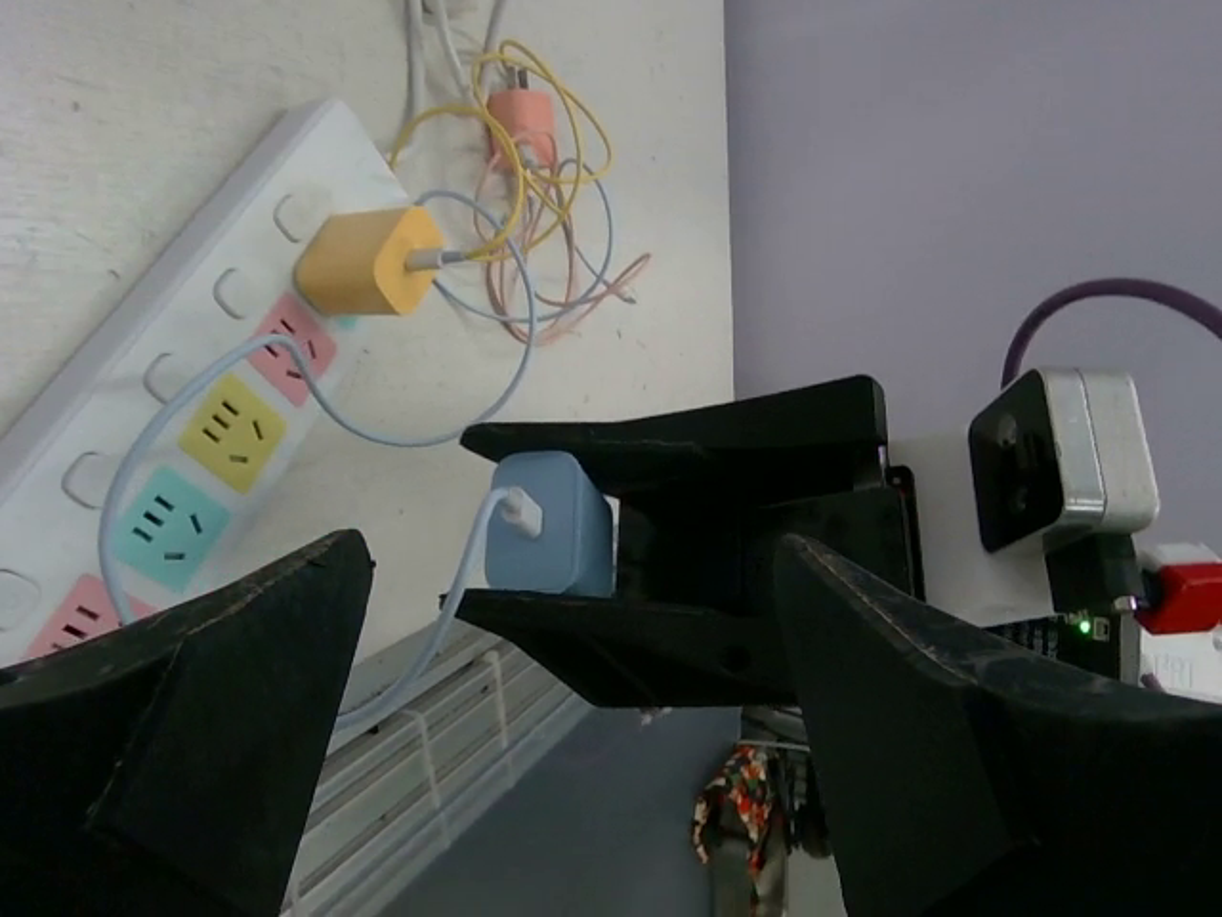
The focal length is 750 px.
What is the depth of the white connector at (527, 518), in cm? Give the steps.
True size ≈ 1.4 cm
Edge pixels: (506, 497), (541, 532)
Size in the image = √((541 - 506)² + (532 - 497)²) = 49 px
Distance = focal length × true size / size in the image = 750 × 1.4 / 49 = 21.4 cm
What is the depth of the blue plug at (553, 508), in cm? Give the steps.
True size ≈ 4.1 cm
Edge pixels: (547, 593), (558, 452)
Size in the image = √((558 - 547)² + (593 - 452)²) = 141 px
Distance = focal length × true size / size in the image = 750 × 4.1 / 141 = 21.8 cm
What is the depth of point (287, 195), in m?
0.292
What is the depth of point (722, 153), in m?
0.789
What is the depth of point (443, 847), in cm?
44.3
